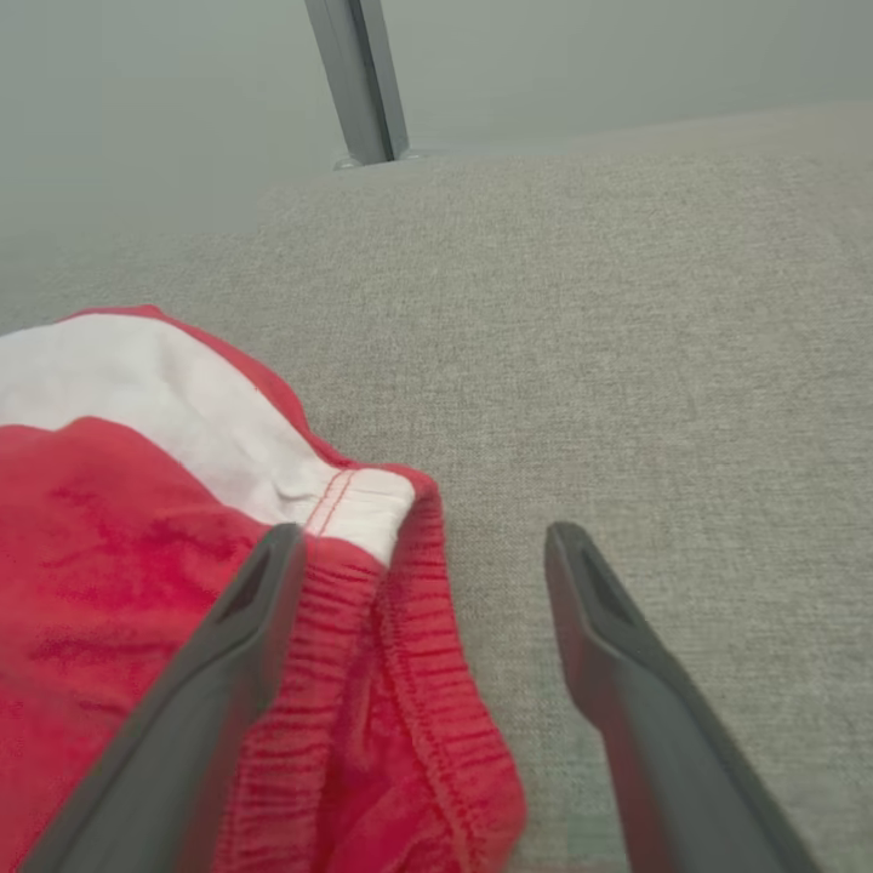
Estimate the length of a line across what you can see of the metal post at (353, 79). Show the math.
Real size ≈ 6.6 cm
Endpoints: (329, 86), (393, 68)
Apparent size = √((393 − 329)² + (86 − 68)²) = 66 px
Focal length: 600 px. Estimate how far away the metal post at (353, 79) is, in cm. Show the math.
Depth = focal length × real size ÷ apparent size = 600 × 6.6 ÷ 66 = 60.0 cm
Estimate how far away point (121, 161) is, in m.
0.66
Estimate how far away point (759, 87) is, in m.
0.53
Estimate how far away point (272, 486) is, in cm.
11.9
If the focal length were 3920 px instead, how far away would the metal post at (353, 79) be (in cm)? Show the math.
Depth = focal length × real size ÷ apparent size = 3920 × 6.6 ÷ 66 = 392.0 cm
